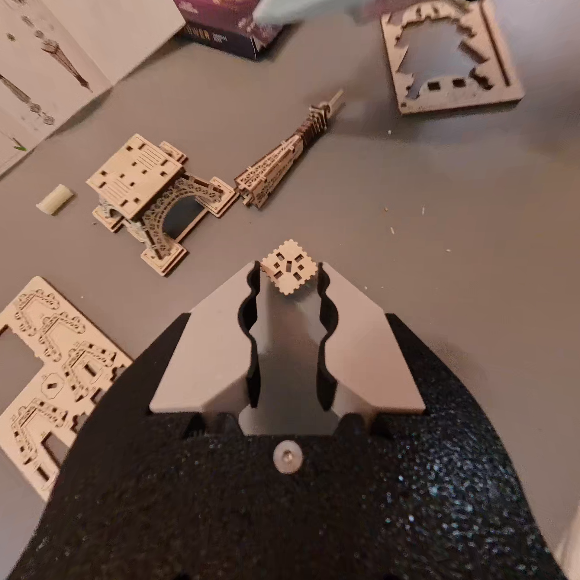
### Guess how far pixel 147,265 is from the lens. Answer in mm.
roughly 182 mm

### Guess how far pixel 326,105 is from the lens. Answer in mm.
roughly 185 mm

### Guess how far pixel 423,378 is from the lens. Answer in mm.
roughly 71 mm

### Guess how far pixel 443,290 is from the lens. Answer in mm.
roughly 158 mm

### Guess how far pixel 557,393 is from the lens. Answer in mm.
roughly 139 mm

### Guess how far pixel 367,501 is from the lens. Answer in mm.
roughly 44 mm

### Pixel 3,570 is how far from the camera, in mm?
roughly 142 mm

